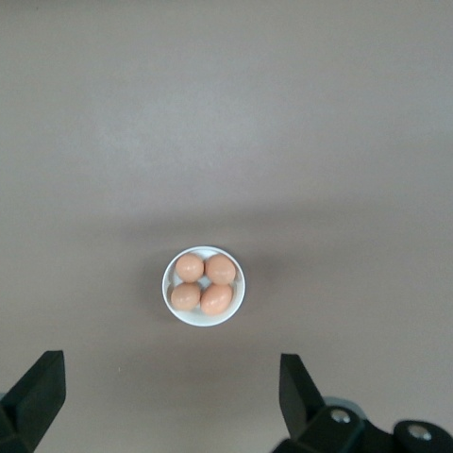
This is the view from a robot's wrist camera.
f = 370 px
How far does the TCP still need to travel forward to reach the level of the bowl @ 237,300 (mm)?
364 mm
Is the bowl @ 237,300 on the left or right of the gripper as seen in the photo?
right
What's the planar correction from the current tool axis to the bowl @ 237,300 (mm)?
70 mm to the right, 90 mm down
